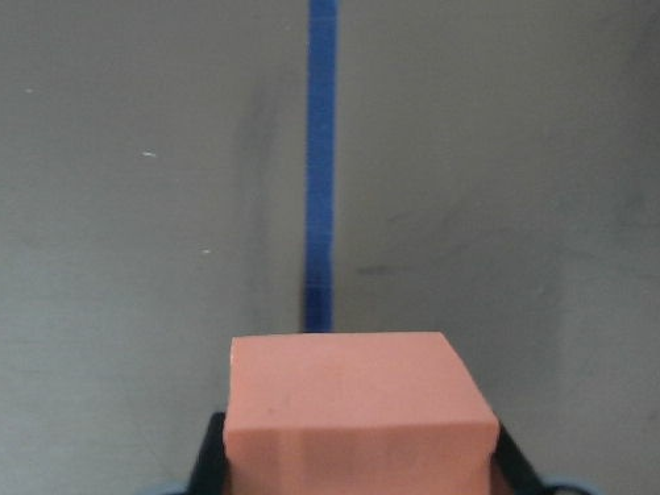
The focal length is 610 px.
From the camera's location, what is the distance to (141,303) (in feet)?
0.714

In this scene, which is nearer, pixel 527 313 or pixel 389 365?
pixel 389 365

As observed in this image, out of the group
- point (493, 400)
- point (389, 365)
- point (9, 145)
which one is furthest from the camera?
point (493, 400)

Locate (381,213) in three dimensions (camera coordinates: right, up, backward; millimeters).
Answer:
(18, 12, -219)

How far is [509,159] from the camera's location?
0.219m

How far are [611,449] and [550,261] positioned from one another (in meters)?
0.075

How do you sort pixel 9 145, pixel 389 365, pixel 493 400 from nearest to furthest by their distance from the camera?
pixel 389 365, pixel 9 145, pixel 493 400

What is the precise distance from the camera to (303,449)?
12.6 centimetres

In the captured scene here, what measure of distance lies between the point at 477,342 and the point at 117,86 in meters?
0.157

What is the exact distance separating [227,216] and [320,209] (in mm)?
33

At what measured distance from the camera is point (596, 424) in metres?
0.233

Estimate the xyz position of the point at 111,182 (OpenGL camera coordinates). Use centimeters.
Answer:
(-7.7, 2.3, -21.2)

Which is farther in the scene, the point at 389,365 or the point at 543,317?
the point at 543,317

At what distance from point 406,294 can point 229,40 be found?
10.9cm

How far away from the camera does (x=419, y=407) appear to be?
0.439 ft

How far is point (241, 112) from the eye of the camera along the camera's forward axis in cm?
21.2

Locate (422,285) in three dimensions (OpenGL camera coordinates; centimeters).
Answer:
(3.3, -1.3, -22.3)

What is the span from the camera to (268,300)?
0.220 m

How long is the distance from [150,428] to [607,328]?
0.171 metres

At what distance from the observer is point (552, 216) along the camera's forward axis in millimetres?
223

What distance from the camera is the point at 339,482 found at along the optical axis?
0.423 feet

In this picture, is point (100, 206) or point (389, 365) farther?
point (100, 206)

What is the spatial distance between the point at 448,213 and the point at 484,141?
2.8cm
